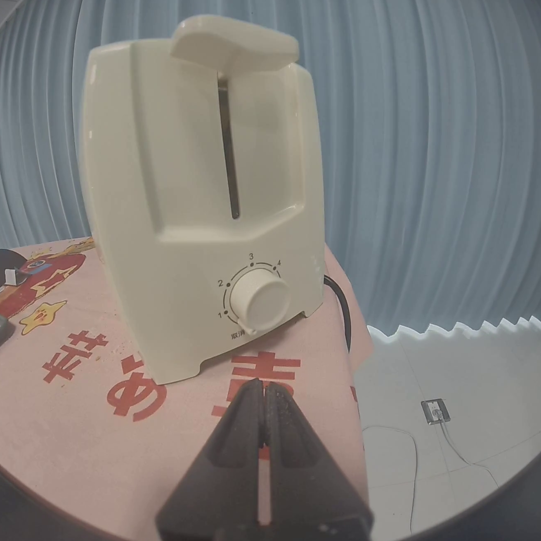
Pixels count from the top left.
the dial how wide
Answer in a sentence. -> I'd put it at 2.9 centimetres.
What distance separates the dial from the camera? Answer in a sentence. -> Its depth is about 10.0 centimetres.
